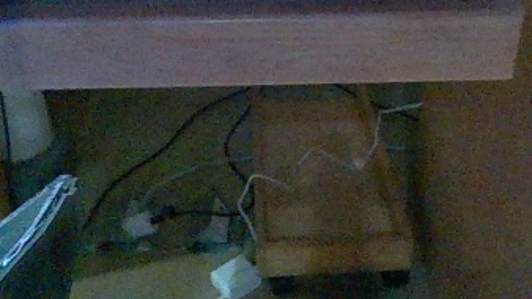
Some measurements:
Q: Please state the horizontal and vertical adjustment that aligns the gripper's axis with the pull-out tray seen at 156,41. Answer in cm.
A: left: 8.1cm, down: 10.2cm
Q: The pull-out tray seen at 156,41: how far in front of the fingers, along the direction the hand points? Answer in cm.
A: 24.4cm
